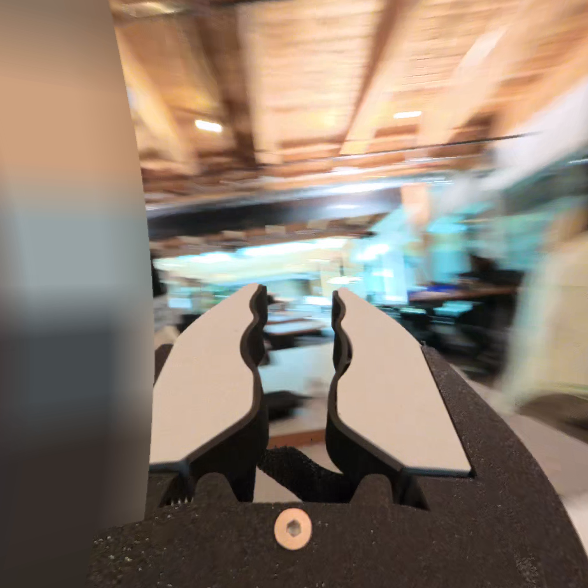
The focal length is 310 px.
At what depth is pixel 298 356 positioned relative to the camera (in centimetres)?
159.2

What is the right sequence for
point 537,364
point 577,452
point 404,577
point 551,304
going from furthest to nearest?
point 577,452 > point 551,304 > point 537,364 > point 404,577

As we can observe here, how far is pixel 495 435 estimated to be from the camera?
0.066m

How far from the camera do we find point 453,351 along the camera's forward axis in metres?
3.574

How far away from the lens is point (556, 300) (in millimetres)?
338

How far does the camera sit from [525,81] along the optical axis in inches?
167.52

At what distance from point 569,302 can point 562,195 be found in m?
5.338

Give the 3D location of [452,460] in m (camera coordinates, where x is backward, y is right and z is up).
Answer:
(-0.061, 0.032, -0.034)

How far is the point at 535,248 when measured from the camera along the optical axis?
4.798m

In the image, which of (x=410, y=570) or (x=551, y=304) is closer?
(x=410, y=570)

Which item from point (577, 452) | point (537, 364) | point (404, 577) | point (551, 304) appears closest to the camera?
point (404, 577)

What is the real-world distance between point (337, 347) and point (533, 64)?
5.531 metres

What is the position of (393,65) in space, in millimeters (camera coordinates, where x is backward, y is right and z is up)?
(-3597, 1093, 2470)

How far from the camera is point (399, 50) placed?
3417 mm

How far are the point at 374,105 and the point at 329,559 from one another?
4824 mm

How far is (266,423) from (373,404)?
0.095 feet

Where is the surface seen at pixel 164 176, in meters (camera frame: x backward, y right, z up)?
(-5.116, -2.046, 1.829)

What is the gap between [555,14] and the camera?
326.1cm

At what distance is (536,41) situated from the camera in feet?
11.758

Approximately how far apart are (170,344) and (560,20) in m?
5.053

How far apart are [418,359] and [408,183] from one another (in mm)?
5605

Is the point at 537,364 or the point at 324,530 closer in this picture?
the point at 324,530
